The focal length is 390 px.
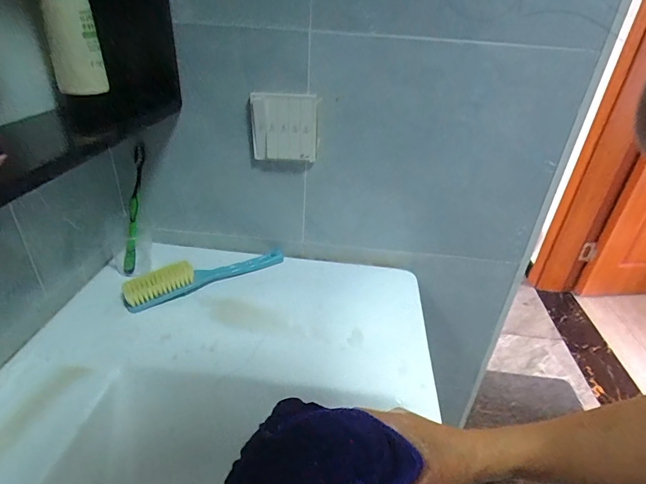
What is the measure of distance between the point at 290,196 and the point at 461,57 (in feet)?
0.946

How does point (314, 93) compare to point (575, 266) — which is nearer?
point (314, 93)

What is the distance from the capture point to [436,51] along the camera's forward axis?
455mm

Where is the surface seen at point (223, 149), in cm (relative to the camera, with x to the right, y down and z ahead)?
(-15.4, -14.3, 61.0)

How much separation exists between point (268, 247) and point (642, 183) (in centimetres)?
177.3

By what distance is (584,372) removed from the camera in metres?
1.537

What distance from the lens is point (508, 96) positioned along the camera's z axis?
49.8 cm

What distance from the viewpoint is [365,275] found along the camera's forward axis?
0.608 meters

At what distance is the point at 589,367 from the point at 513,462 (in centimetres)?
156.2

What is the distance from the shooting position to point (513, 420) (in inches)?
54.40

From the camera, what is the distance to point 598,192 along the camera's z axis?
1673 millimetres

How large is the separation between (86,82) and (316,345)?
38.8 centimetres

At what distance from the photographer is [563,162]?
1.746 feet

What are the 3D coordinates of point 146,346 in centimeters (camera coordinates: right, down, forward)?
(-21.6, 12.8, 48.3)

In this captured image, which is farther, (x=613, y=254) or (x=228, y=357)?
(x=613, y=254)

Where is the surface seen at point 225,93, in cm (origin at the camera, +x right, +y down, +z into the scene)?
(-14.4, -21.9, 58.1)

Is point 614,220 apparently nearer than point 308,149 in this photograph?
No

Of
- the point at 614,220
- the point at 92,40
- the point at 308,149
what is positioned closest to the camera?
the point at 92,40

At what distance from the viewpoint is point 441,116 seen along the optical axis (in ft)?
1.670

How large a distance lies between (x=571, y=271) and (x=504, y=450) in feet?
5.982

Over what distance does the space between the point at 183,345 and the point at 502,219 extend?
1.555ft

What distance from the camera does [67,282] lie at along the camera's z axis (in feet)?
1.703

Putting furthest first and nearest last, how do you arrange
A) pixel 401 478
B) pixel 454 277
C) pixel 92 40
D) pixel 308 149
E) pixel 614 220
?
pixel 614 220, pixel 454 277, pixel 308 149, pixel 92 40, pixel 401 478
